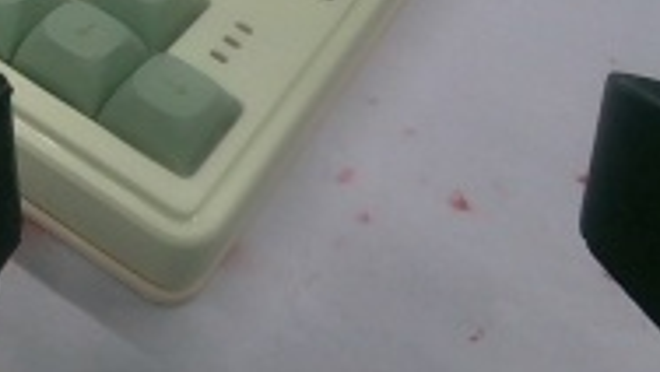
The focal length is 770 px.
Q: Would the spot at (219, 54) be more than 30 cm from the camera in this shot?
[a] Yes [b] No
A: b
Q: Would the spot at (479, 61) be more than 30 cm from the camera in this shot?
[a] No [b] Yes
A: a
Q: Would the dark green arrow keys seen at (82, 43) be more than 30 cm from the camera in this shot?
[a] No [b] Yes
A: a
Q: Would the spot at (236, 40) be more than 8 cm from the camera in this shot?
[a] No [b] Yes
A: b
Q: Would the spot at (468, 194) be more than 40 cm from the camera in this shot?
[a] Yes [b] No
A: b
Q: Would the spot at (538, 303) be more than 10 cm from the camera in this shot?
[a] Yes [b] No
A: a
